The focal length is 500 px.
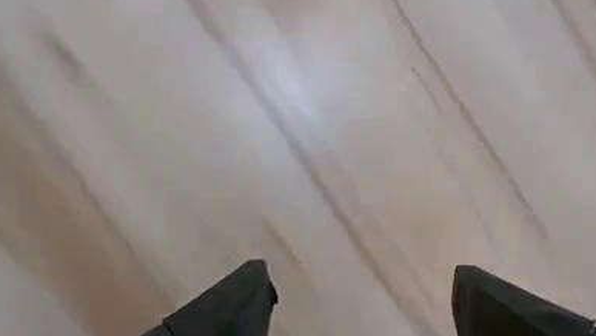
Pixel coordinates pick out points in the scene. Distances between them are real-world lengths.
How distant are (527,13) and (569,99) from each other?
4.2 cm

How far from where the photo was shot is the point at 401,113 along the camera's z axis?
21.4 centimetres

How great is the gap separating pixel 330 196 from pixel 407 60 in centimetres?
6.7

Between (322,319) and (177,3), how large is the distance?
0.144m

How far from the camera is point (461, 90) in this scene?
216mm

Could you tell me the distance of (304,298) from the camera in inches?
8.12

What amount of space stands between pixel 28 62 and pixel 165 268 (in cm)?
9.9

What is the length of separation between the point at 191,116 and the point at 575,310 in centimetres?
18.6

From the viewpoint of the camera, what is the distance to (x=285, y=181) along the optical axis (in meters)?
0.209

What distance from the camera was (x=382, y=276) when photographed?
0.684 ft

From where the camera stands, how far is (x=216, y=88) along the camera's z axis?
210mm

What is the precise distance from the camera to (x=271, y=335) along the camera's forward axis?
0.204 meters

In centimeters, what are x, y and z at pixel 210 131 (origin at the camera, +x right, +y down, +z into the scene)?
(-3.6, -1.5, 20.9)

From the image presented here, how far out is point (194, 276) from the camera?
0.671ft

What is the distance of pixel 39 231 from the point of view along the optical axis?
0.664 ft

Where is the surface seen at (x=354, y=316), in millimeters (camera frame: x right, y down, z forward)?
(24, 63, 207)

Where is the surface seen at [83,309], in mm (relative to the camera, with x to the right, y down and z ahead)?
(-86, 57, 201)

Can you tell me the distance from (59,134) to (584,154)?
22.3cm
